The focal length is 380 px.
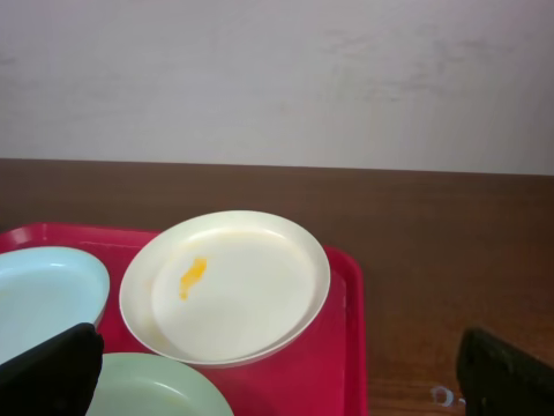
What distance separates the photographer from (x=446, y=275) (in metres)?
0.379

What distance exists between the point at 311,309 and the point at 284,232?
103 millimetres

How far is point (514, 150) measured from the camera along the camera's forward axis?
1.873 feet

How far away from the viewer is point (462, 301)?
0.347m

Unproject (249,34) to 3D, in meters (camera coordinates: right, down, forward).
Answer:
(-0.039, -0.252, 0.540)

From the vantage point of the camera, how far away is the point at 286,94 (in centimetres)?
57.6

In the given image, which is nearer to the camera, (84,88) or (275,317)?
(275,317)

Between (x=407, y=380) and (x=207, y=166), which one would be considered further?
(x=207, y=166)

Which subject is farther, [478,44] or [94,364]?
[478,44]

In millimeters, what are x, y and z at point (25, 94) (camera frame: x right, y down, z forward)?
(-429, -194, 634)

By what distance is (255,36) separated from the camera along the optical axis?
0.541m

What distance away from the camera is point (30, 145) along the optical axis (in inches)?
26.86

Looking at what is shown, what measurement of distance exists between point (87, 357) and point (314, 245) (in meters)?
0.307

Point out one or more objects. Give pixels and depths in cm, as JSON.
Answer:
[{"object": "blue plate", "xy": [4, 312], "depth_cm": 33.9}, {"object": "green plate", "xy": [159, 387], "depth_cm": 26.6}, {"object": "white plate", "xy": [229, 283], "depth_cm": 36.3}]

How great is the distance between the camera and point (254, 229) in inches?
16.51

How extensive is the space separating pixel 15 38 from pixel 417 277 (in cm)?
68.6

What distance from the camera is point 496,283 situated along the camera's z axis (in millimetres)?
367

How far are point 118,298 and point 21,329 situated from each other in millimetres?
80
